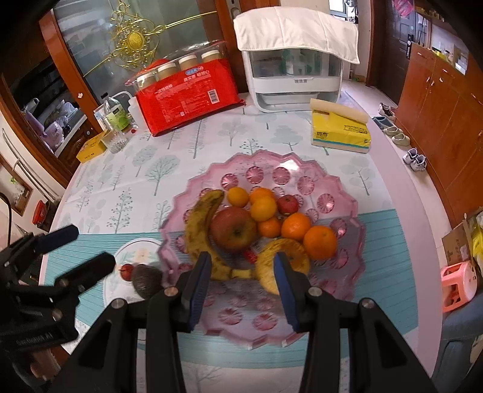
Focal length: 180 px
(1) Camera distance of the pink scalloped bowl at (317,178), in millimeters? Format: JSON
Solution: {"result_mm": 259}
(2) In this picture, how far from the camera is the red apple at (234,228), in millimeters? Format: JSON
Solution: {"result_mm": 242}
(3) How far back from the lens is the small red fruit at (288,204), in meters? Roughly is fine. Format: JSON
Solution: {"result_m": 0.26}
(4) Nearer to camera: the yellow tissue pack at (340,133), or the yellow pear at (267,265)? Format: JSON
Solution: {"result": "yellow pear"}
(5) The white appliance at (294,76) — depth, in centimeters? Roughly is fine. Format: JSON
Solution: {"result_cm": 34}
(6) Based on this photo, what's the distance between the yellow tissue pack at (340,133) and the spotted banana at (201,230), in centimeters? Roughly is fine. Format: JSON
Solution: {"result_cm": 32}
